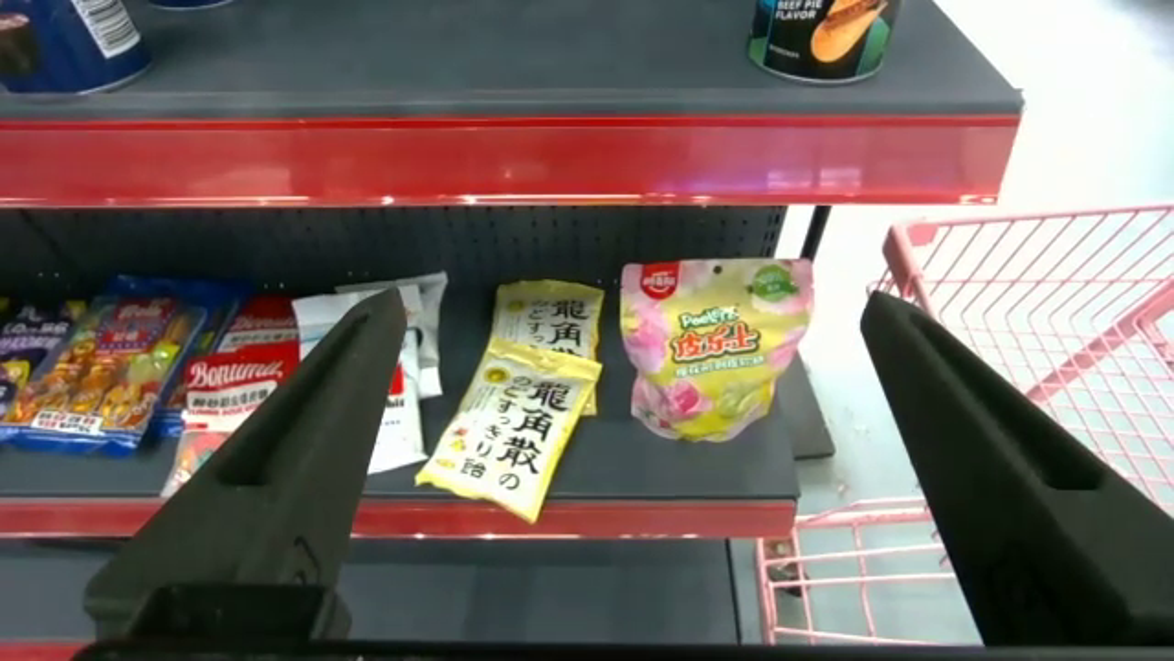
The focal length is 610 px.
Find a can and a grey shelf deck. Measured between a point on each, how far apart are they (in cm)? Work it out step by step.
Can: at (817, 37), depth ≈ 26.9 cm
Grey shelf deck: at (259, 57), depth ≈ 31.0 cm
Offset in the image plane ≈ 27.1 cm
Depth offset = 31.0 - 26.9 = 4.1 cm
Total distance = √(offset in the image plane² + depth offset²) = √(27.1² + 4.1²) = 27.4 cm
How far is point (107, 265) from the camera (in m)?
0.769
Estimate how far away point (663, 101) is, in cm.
27.3
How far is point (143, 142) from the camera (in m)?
0.279
